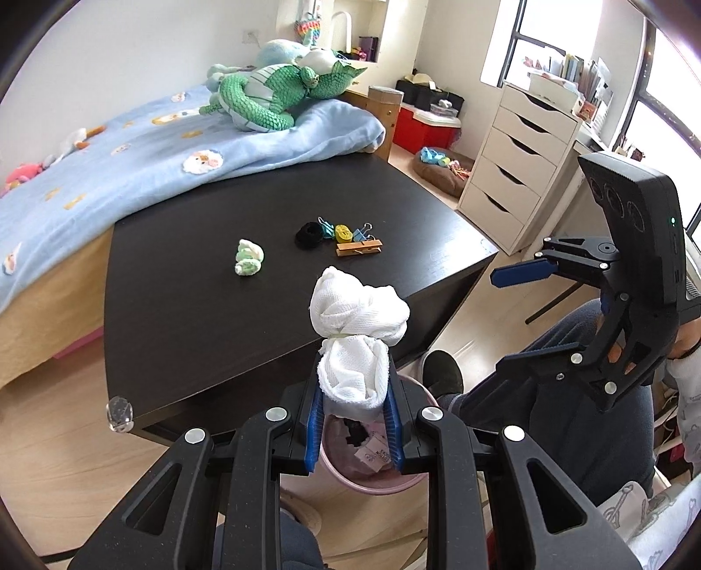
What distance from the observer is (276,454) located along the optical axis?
0.066 metres

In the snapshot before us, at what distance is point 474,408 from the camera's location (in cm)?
39.7

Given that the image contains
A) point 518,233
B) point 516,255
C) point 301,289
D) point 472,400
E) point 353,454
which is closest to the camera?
point 301,289

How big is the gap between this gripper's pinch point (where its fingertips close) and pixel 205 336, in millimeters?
198

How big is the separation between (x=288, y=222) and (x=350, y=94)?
0.488 m

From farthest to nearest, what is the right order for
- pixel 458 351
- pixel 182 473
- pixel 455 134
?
pixel 455 134 → pixel 458 351 → pixel 182 473

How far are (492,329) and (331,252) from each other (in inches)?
26.42

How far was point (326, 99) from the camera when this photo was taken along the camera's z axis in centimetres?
59.1

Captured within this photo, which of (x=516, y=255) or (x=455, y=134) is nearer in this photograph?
(x=516, y=255)

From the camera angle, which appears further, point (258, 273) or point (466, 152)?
point (466, 152)

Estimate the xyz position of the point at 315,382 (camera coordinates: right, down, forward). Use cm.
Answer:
(-1.3, 3.1, 9.3)

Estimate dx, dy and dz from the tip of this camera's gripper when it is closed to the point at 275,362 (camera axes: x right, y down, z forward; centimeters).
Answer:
(-7.6, 3.0, 12.5)

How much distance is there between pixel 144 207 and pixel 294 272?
351 millimetres

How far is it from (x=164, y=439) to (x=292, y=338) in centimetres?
23.4

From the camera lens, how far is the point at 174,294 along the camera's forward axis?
27.8 centimetres

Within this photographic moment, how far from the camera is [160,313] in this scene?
0.852ft

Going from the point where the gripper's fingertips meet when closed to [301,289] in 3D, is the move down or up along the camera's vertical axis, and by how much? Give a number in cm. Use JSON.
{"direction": "up", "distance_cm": 4.4}

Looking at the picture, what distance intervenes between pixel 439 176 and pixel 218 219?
1226mm

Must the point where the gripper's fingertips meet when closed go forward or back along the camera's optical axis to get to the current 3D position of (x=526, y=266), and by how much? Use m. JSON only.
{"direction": "forward", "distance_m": 0.053}

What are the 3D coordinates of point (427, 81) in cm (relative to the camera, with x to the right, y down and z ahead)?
(48.0, -139.0, 127.8)

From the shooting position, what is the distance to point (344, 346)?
104mm

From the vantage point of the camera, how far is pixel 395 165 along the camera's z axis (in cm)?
141.8

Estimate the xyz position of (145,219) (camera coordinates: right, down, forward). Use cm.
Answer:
(-36.8, -13.8, 35.9)

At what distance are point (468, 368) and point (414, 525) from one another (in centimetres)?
44.7

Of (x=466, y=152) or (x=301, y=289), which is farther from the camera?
(x=466, y=152)

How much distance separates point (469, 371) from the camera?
2.274 feet

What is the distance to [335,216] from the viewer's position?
0.403 metres
